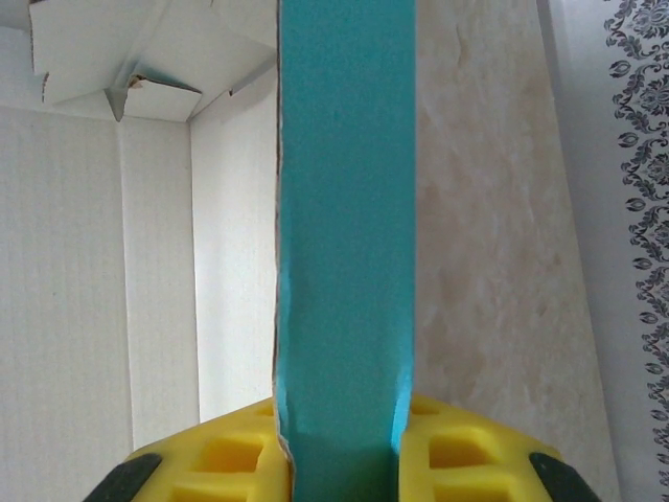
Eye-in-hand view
**is the surface at x=523, y=412 more distant from the lens than the surface at x=641, y=361
Write 1 for yes and 0 for no.**
0

**Can you measure the surface at x=397, y=212 to the surface at x=567, y=377? Tell me briefly.**
Roughly 16.2 in.

**Nearer to camera: the surface at x=361, y=175, or the surface at x=567, y=377? Tell me briefly.**
The surface at x=361, y=175, by the look of it.

**Need depth of the surface at x=253, y=462 from the camera. Tell me briefly.**
Maybe 2.8 in.

**Next, the distance between the surface at x=361, y=175 and the surface at x=253, y=462. Tell me briefly.**
Looks like 2.1 in.

**What's the depth of the surface at x=284, y=127 in this frame? Tell me briefly.**
Looks like 2.4 in.

**The surface at x=523, y=412 and the surface at x=284, y=127: distance? Tell me briefly.**
About 14.5 in.

